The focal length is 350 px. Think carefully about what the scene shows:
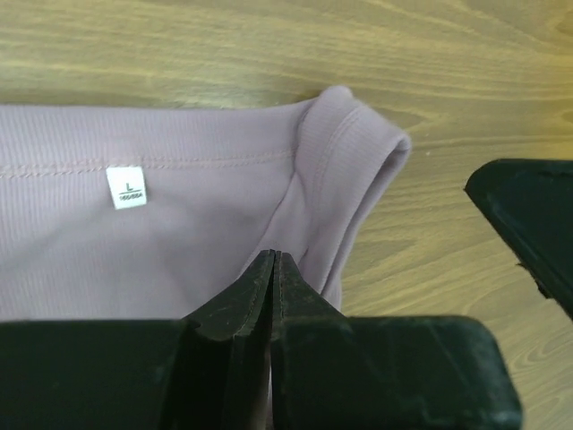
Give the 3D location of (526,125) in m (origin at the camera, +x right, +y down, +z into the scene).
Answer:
(0.166, -0.066, 0.242)

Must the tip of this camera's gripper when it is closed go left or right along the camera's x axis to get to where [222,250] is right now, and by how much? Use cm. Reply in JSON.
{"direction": "left", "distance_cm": 2.4}

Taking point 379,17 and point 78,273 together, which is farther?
point 379,17

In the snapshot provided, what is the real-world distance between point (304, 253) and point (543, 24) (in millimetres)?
224

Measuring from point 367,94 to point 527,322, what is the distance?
0.257 metres

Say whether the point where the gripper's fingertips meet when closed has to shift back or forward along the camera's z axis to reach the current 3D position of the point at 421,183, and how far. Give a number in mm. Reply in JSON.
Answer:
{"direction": "forward", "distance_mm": 58}

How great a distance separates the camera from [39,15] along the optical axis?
11.3cm

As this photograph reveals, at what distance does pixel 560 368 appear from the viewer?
0.348 metres

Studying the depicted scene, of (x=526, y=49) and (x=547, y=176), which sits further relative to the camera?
(x=526, y=49)

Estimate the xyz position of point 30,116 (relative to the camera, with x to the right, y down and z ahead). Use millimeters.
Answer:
(-85, -34, 115)

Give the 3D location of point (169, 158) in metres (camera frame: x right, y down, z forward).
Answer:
(-0.046, -0.024, 0.135)

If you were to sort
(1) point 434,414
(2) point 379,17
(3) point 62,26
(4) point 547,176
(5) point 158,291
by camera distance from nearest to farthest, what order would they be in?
(1) point 434,414
(4) point 547,176
(3) point 62,26
(5) point 158,291
(2) point 379,17

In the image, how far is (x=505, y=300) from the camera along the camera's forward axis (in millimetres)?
276

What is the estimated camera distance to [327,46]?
0.529 ft

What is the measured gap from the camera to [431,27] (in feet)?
0.611

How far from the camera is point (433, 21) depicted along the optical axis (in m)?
0.186

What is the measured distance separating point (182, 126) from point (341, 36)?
87 mm

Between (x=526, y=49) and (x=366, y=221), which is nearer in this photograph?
(x=366, y=221)

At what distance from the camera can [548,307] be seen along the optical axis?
1.023 feet

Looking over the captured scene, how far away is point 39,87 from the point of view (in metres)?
0.117

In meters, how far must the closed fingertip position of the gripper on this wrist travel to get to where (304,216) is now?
0.024

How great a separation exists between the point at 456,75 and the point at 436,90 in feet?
0.057

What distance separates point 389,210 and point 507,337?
185 mm

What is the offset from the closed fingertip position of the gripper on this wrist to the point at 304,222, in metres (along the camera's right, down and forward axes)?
(0.013, -0.015, 0.009)

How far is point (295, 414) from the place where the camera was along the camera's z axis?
2.9 centimetres

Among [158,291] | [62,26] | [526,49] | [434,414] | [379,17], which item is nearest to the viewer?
[434,414]

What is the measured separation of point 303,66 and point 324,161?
49 millimetres
